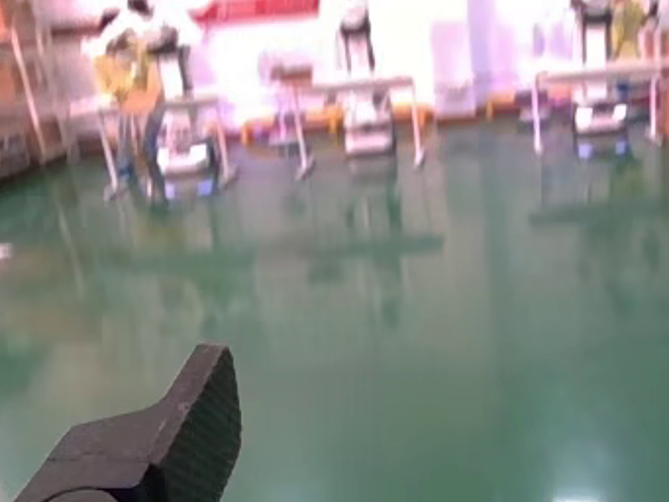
For this image, is the camera closer to the point at (511,267) or not, when compared with the point at (471,501)? Answer in JSON.
Answer: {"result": false}
Say which is more distant from the camera: the point at (277,469) or the point at (234,275). Answer in JSON.
Answer: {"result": "point at (234,275)"}
From the camera, how far is the point at (401,6) (centimetres)? Answer in JSON.
Answer: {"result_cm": 621}
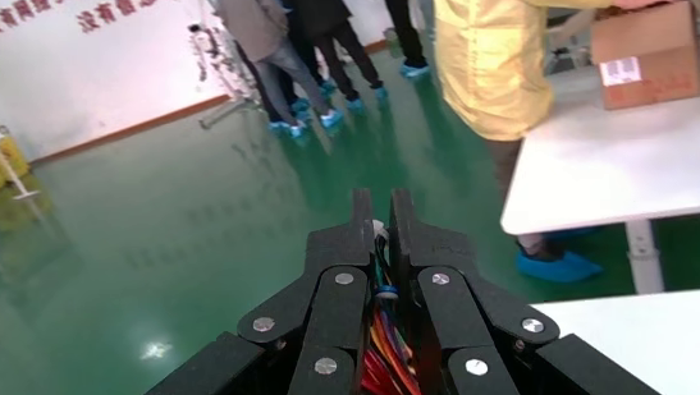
For this image, is the camera closer to the point at (686,207) or not, when compared with the point at (429,197)? Answer in JSON.
Answer: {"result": true}
Say which is more distant from the camera: the point at (241,168) or the point at (321,173). Answer in JSON.
Answer: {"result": "point at (241,168)"}
From the camera, how far is the point at (593,178) (centimetres)? Answer in JSON.
Answer: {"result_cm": 135}
